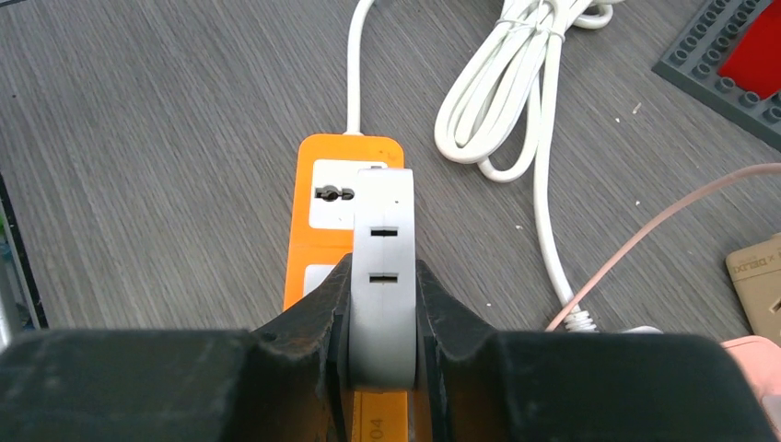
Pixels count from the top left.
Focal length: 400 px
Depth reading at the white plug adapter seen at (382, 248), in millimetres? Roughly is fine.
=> 106 millimeters
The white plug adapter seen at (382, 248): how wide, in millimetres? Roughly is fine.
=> 16 millimeters
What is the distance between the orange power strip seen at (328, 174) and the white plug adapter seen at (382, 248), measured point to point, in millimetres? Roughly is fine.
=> 72 millimeters
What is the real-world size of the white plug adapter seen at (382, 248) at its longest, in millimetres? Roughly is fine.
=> 59 millimeters
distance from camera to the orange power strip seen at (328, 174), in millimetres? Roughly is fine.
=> 168 millimeters
